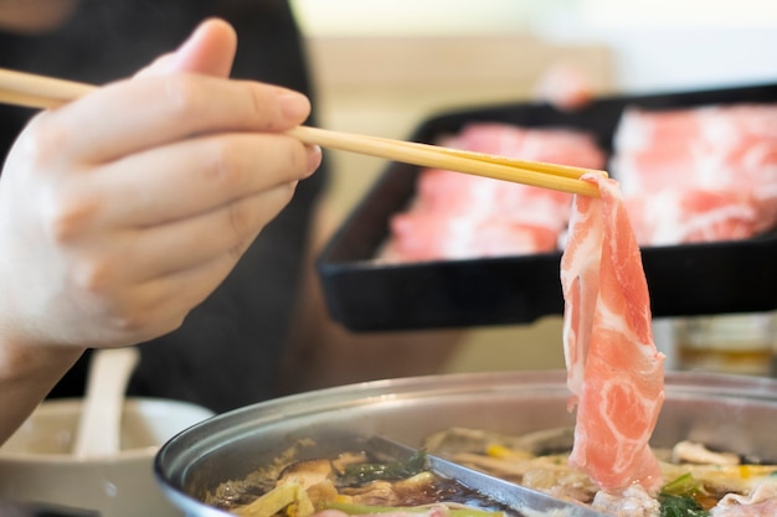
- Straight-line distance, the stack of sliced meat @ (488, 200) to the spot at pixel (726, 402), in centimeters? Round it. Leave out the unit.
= 25
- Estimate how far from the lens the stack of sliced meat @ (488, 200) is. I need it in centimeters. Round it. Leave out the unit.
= 68
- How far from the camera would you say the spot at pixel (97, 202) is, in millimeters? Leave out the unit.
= 345
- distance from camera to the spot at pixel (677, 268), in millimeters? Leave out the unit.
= 501
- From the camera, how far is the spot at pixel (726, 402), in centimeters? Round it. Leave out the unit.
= 44
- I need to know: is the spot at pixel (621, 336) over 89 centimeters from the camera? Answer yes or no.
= no
